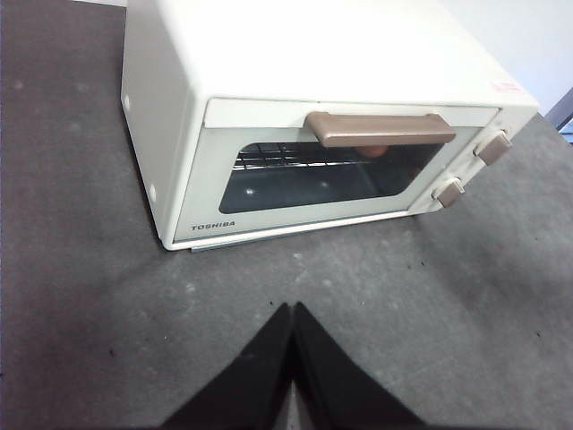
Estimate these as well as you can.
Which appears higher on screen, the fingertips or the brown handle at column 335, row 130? the brown handle at column 335, row 130
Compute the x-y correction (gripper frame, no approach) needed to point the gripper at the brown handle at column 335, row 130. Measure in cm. 3 cm to the right and 3 cm up
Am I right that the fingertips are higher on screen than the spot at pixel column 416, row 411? yes
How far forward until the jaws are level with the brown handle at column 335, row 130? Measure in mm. 182 mm
